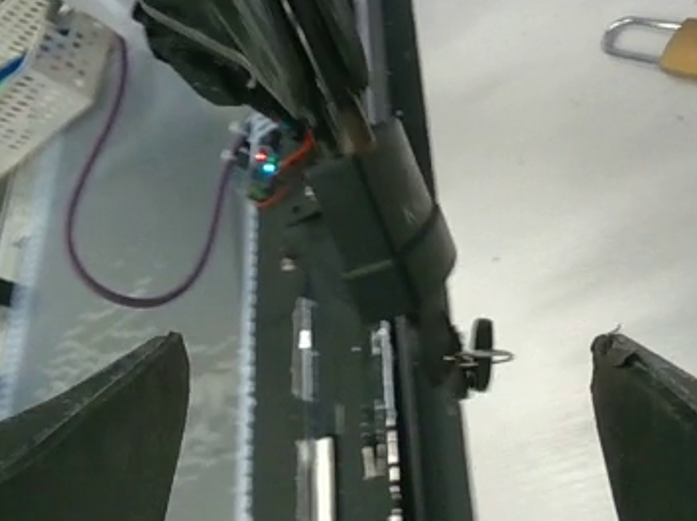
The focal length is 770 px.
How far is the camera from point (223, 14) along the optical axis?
20.0cm

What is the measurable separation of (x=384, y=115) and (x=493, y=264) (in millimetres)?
162

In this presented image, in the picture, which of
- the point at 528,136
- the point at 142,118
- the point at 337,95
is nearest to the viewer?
the point at 337,95

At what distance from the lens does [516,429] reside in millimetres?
372

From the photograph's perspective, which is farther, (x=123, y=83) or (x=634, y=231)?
(x=123, y=83)

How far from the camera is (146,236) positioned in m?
0.70

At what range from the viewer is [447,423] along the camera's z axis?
40.4 centimetres

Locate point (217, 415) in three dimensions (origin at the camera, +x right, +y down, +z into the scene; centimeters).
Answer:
(-8.8, 10.6, 53.0)

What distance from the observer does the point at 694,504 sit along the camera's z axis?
91 mm

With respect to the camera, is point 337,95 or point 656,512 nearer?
point 656,512

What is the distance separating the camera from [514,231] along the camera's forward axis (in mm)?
417

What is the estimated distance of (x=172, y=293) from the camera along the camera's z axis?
0.63m

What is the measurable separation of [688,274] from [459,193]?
154 millimetres

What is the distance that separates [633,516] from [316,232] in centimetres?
42.1

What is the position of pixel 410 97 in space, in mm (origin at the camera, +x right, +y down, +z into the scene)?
(43, -111, 523)

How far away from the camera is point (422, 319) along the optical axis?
222mm

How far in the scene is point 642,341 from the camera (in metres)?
0.34

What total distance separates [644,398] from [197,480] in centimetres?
45.2

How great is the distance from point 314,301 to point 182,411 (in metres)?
0.36

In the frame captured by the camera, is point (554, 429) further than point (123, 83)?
No

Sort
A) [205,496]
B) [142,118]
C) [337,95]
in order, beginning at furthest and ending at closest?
[142,118], [205,496], [337,95]

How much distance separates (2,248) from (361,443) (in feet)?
2.13

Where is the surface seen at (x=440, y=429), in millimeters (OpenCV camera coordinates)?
(49, 90, 407)
